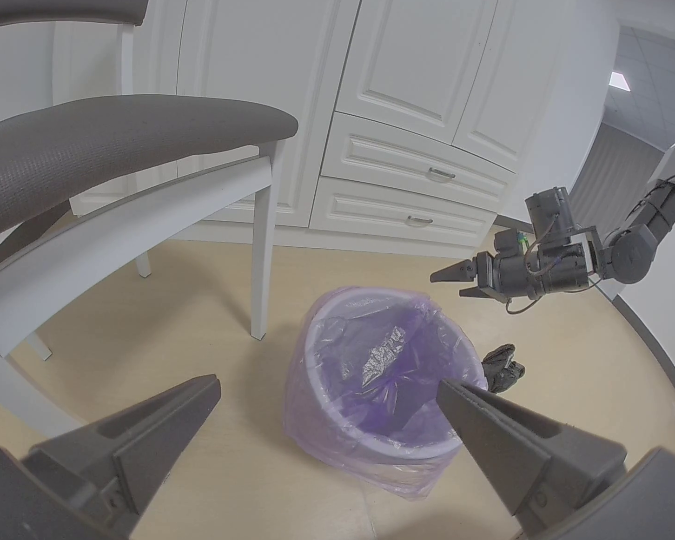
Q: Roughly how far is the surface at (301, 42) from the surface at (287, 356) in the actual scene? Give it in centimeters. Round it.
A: Looks like 72 centimeters.
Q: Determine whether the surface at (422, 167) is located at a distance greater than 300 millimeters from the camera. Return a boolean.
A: True
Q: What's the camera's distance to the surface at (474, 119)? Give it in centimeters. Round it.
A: I'd estimate 64 centimeters.
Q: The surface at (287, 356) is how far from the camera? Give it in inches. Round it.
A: I'd say 19 inches.
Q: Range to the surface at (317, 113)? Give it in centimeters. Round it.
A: It's roughly 55 centimeters from the lens.
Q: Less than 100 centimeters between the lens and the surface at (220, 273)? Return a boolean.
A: True
